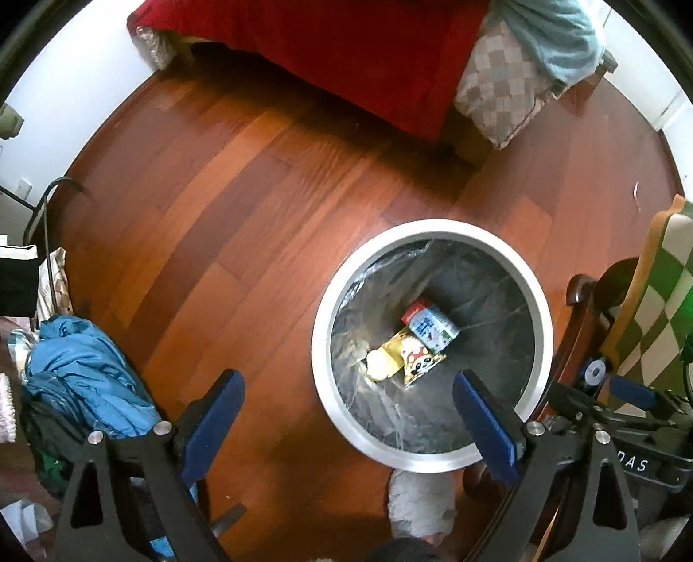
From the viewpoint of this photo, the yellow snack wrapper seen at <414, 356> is 16.2 in away.
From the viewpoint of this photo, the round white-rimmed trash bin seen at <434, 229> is 9.8 in away.
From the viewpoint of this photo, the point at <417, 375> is 16.4 in away.
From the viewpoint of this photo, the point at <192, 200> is 23.2 in away.
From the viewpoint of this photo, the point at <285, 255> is 21.2 in away.
